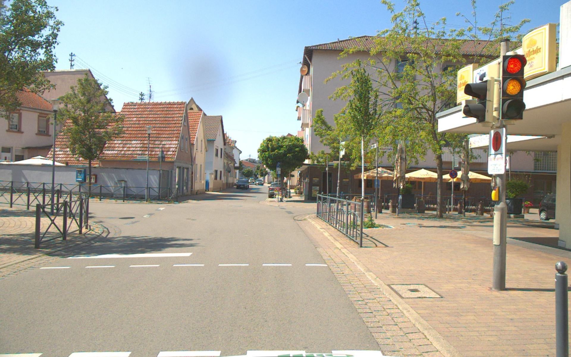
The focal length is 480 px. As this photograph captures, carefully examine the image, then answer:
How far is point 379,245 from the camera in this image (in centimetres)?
1070

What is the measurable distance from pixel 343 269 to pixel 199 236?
20.6 feet

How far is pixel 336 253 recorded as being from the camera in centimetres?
974

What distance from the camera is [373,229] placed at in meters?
14.2

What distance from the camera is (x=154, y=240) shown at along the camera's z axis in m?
12.4

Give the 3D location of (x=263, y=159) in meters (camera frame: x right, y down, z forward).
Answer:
(-2.19, -1.28, 39.12)

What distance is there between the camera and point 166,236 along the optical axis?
521 inches

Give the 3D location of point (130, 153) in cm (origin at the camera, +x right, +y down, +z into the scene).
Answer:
(-1280, -171, 3846)

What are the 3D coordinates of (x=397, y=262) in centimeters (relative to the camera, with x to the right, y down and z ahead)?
(190, 147, 854)

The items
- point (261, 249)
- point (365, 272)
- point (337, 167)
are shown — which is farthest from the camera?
point (337, 167)

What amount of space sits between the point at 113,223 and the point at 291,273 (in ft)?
39.7

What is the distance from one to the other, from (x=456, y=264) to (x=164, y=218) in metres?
13.9

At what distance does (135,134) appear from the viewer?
130 ft

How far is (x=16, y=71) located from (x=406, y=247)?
922 centimetres

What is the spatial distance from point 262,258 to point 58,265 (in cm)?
364

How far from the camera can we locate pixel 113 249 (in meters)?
10.8

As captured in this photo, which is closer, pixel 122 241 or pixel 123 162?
pixel 122 241

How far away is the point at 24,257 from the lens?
360 inches

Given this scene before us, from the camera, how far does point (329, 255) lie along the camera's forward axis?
9.46 meters

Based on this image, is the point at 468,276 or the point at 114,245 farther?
the point at 114,245

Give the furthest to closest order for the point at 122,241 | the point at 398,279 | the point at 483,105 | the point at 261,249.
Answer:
the point at 122,241 → the point at 261,249 → the point at 398,279 → the point at 483,105

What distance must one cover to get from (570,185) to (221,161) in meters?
55.3

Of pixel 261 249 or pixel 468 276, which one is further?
pixel 261 249
